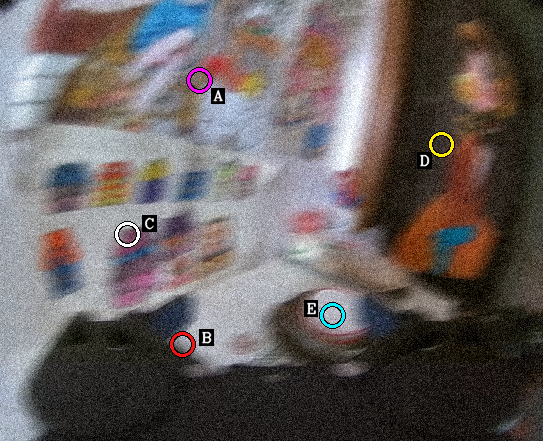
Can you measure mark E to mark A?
340 mm
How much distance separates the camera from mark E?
296 mm
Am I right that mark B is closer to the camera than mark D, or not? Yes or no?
yes
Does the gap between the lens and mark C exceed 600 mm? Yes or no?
no
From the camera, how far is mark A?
283 mm
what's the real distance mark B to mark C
149 mm
